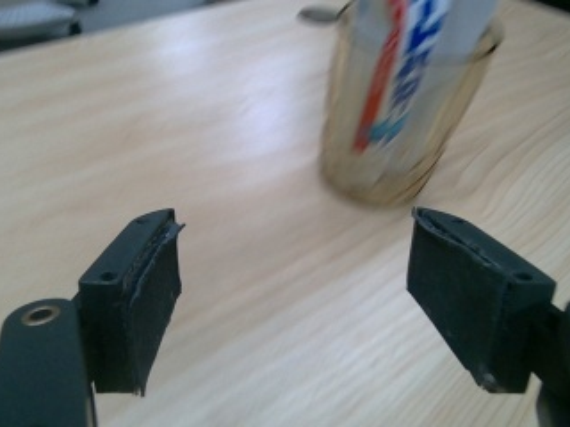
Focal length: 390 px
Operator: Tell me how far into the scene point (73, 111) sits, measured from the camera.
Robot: Looks like 0.293 meters.
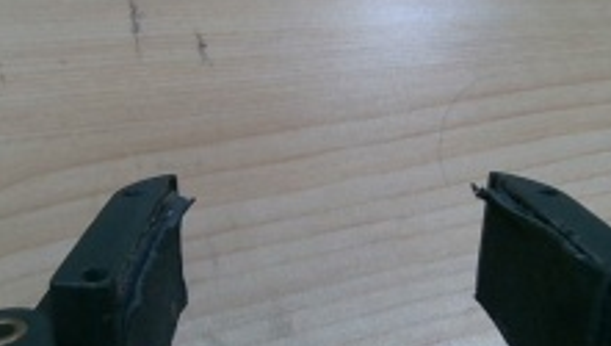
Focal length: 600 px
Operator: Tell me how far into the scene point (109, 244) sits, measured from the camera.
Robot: Looks like 0.076 meters.
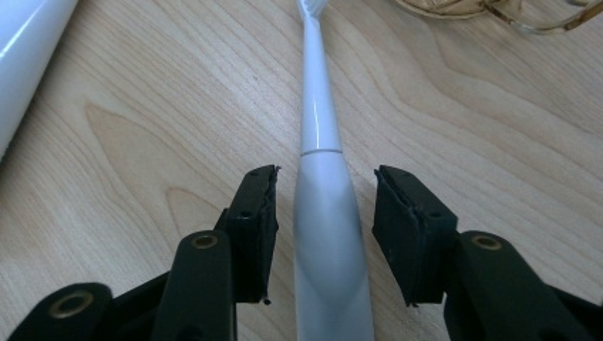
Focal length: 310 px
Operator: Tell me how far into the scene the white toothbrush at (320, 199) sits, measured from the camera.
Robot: Looks like 0.089 meters.
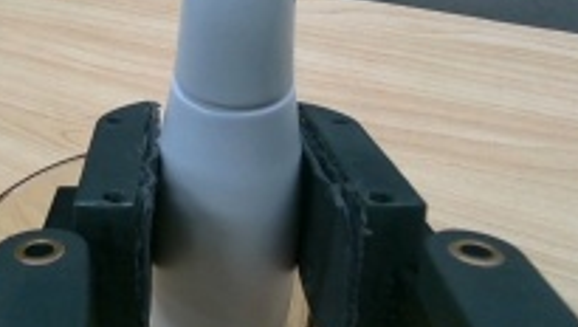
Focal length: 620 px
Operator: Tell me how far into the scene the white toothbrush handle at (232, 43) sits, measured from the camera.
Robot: Looks like 0.080 meters.
